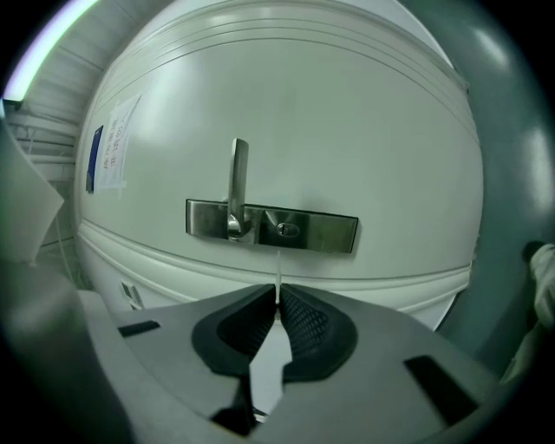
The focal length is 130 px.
(1) Give me the depth of pixel [358, 265].
Solution: Maybe 0.233 metres.
(2) How far does the camera sit from pixel [232, 160]?
Solution: 0.147 metres or so.
(3) depth from camera for the lock plate at pixel [321, 233]
Solution: Somewhere near 0.215 metres.
(4) what is distance of pixel [356, 155] to the camera
Solution: The camera is 0.199 metres from pixel [356, 155].
(5) distance camera pixel [353, 182]
Solution: Its depth is about 0.207 metres.
